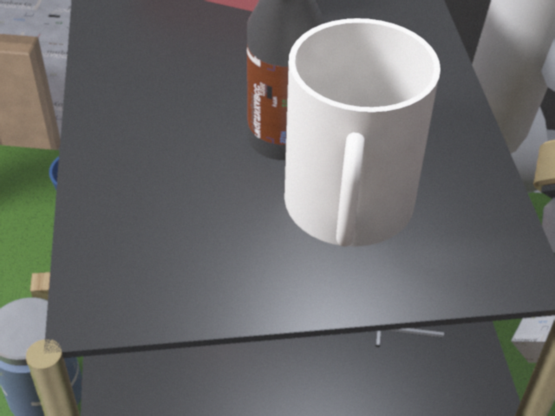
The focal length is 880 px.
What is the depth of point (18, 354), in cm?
84.6
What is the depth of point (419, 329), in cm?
68.1
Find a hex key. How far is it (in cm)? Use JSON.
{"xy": [408, 331], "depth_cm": 68.1}
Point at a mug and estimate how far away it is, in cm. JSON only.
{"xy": [370, 134], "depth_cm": 49.5}
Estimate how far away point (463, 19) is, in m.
2.375
